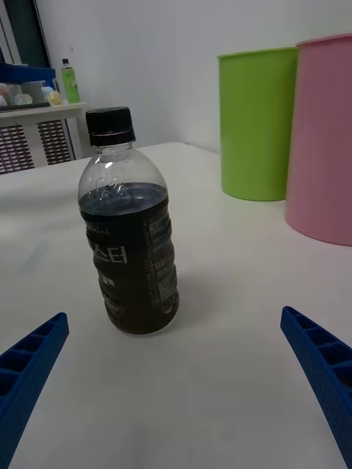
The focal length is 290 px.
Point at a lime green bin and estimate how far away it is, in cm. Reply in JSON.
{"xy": [254, 121], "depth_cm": 42.8}
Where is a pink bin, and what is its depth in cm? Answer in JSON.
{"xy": [323, 139], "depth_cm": 31.5}
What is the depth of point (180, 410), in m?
0.194
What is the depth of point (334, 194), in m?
0.329
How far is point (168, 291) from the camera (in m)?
0.246
